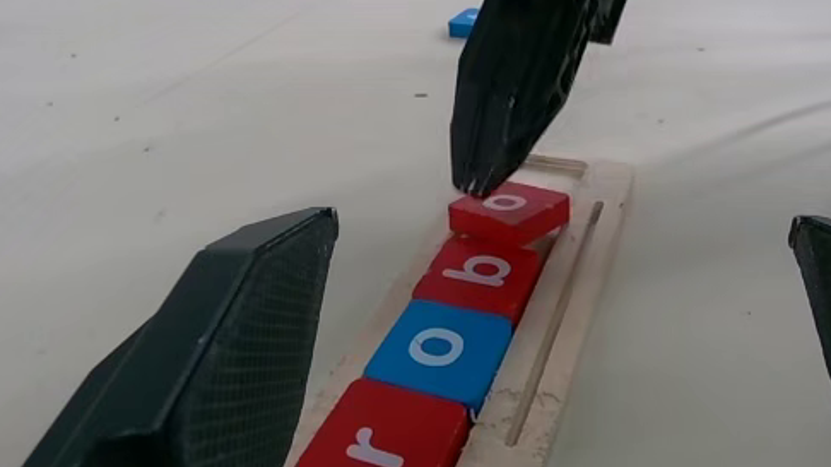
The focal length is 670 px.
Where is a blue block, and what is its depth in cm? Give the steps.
Pixel: (443, 351)
Opposite edges: (389, 333), (499, 367)
Size in pixels = sqrt((499 - 389)^2 + (367 - 333)^2) = 115 px
True size: about 3.4 cm
Depth = focal length * true size / size in pixels = 670 * 3.4 / 115 = 19.8 cm
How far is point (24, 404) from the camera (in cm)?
18.9
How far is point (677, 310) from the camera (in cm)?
21.8
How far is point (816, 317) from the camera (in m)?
0.098
